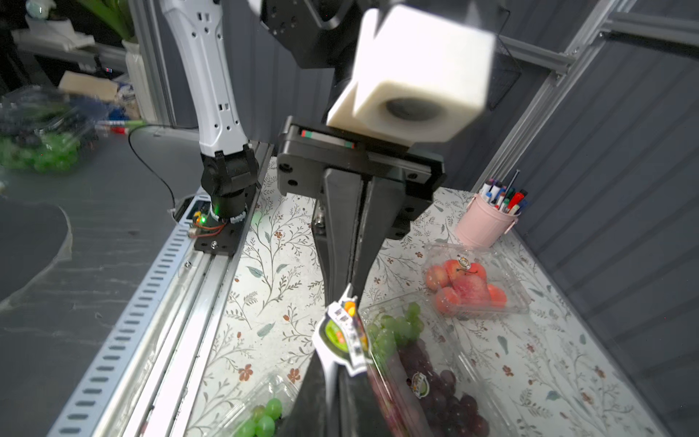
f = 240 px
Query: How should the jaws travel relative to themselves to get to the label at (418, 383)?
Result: right by 87 mm, down by 189 mm, forward by 103 mm
